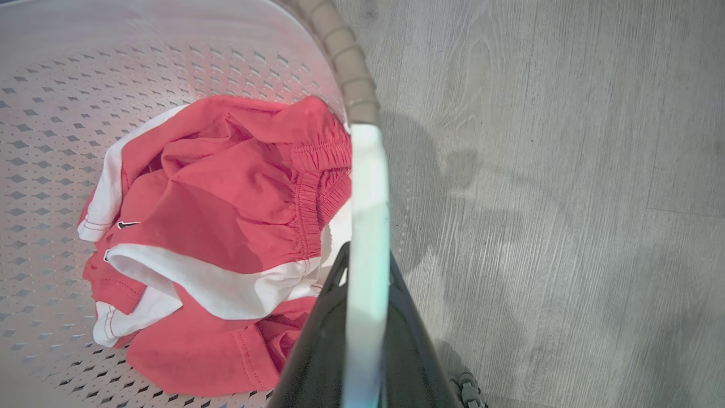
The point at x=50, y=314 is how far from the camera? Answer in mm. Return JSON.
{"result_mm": 191}
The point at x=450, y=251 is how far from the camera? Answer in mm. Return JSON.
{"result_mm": 411}
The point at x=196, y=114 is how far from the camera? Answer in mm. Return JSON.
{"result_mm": 179}
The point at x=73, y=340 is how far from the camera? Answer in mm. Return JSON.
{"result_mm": 190}
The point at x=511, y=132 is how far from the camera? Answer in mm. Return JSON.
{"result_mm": 399}
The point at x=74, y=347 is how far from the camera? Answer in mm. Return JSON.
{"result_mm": 188}
